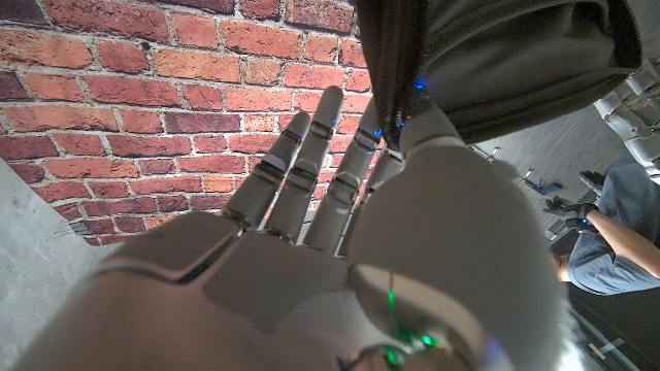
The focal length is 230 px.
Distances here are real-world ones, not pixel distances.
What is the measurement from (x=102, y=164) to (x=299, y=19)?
645 millimetres

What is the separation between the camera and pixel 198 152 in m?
0.692

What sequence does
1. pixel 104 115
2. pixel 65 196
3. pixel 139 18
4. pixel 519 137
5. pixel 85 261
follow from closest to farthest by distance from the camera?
pixel 139 18 → pixel 104 115 → pixel 65 196 → pixel 85 261 → pixel 519 137

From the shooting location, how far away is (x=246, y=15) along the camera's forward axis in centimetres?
53.3

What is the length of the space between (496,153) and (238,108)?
1952 mm

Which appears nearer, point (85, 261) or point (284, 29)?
point (284, 29)

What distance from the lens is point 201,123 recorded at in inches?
25.25

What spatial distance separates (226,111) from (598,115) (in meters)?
1.958

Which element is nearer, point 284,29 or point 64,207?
point 284,29

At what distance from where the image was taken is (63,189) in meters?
0.640

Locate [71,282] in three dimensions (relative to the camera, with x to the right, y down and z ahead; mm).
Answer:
(-1041, 327, 909)

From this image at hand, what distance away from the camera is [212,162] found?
0.727m

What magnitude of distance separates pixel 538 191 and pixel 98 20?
7.260 ft

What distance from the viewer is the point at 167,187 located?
2.395 ft

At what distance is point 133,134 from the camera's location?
608mm

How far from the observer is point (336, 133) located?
807mm

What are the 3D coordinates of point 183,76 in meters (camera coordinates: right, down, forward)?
(-0.371, -0.266, 0.562)

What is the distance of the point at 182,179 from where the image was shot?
729mm

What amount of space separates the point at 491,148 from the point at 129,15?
2190 mm

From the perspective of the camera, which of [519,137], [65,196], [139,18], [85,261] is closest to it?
[139,18]

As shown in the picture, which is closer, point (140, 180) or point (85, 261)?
point (140, 180)

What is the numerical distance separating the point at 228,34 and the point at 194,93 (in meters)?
0.163

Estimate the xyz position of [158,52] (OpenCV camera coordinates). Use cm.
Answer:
(-40.1, -29.9, 52.2)
